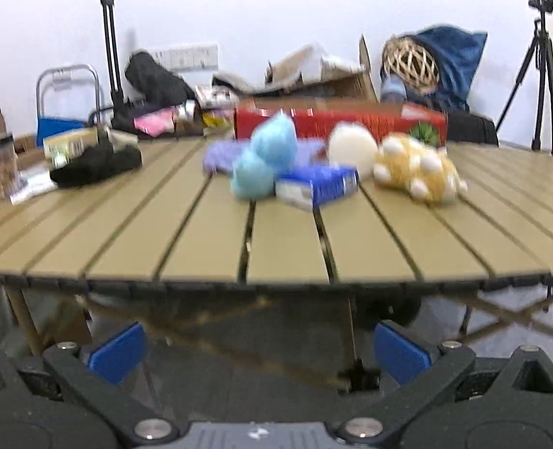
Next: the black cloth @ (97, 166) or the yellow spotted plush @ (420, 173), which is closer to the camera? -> yellow spotted plush
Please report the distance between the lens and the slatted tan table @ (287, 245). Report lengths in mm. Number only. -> 277
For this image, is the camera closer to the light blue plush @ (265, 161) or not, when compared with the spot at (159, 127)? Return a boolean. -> true
